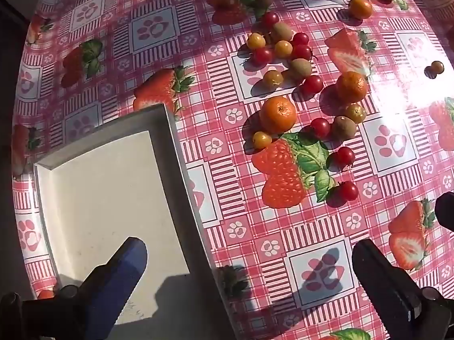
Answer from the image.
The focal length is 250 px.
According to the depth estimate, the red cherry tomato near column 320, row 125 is 26 cm from the camera.
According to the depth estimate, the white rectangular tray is 27 cm from the camera.
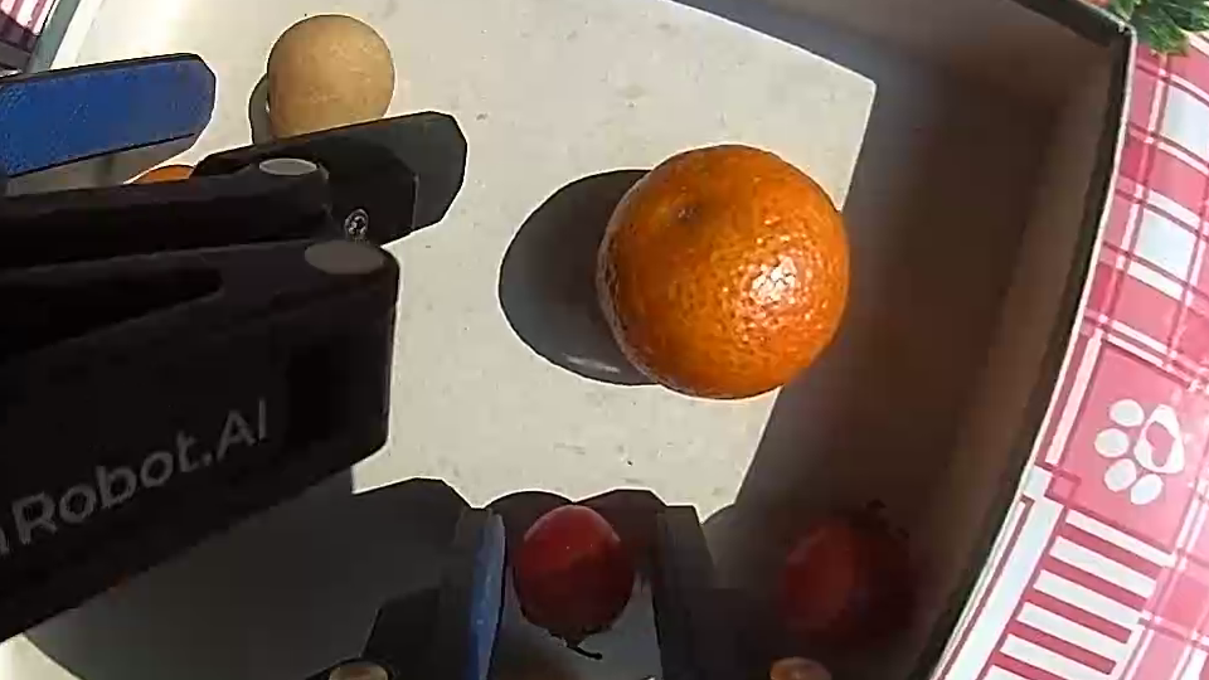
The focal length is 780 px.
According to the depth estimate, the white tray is 14 cm from the camera.
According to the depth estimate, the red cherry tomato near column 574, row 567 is 12 cm from the camera.
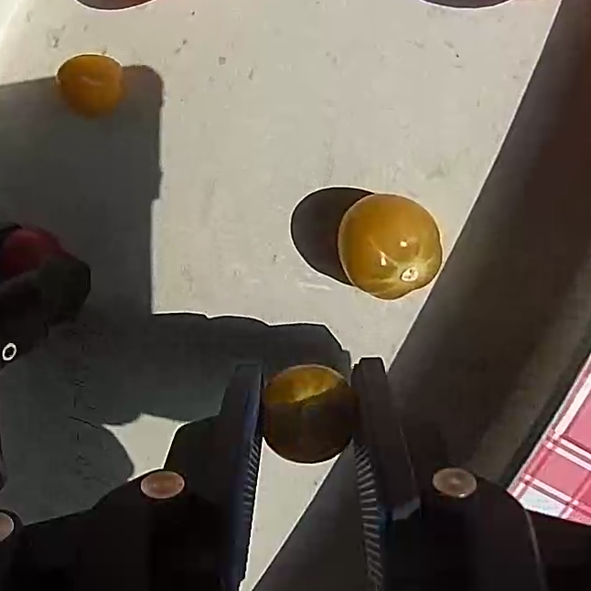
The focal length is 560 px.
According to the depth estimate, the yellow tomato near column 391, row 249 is 12 cm from the camera.
